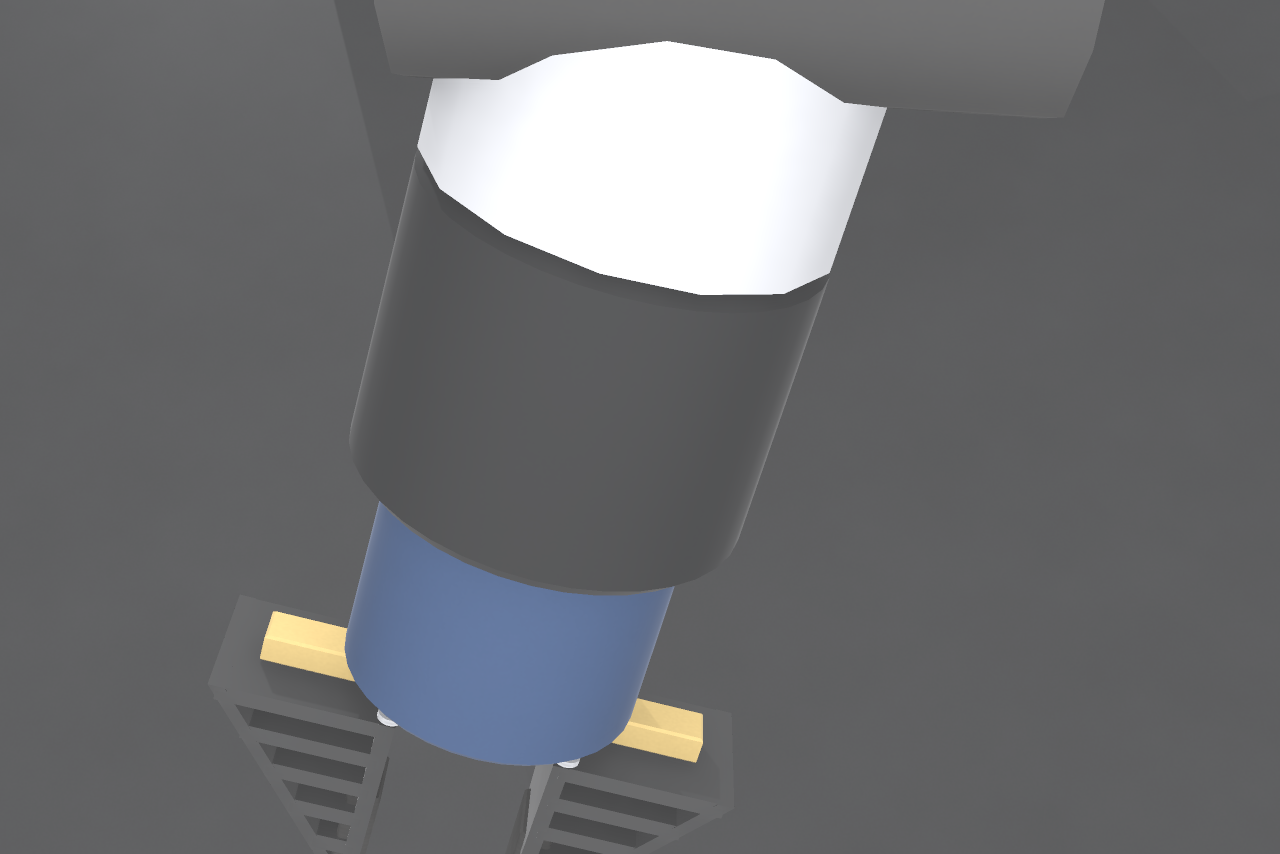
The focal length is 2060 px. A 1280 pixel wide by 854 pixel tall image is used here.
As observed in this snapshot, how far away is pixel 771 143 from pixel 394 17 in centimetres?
6.0

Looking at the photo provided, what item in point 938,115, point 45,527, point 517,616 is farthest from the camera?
point 938,115

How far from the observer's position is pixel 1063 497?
28.83 inches

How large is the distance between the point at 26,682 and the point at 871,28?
1.578 ft

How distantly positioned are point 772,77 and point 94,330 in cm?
50.2

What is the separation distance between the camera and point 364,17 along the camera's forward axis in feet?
2.747

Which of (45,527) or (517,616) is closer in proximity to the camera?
(517,616)

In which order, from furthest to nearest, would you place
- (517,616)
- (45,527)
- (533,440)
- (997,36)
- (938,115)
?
1. (938,115)
2. (45,527)
3. (517,616)
4. (533,440)
5. (997,36)

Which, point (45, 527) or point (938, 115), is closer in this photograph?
point (45, 527)

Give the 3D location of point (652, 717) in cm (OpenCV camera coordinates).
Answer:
(0.2, 5.7, 40.7)

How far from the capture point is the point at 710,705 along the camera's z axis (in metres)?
0.691

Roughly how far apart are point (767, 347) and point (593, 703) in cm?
8.0

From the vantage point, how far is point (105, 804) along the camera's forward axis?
0.670 metres

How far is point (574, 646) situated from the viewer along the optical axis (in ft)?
1.210

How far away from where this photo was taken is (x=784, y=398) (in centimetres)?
36.0

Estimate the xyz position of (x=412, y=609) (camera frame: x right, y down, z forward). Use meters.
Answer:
(-0.041, 0.033, 0.371)

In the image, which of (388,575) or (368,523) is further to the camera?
(368,523)

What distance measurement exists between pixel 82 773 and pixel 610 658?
14.01 inches

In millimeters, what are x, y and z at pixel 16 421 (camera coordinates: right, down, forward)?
(-224, -2, 741)

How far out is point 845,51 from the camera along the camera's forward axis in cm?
30.5

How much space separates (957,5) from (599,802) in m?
0.180

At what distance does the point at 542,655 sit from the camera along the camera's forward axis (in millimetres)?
368

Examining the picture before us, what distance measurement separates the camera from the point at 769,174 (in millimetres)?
321
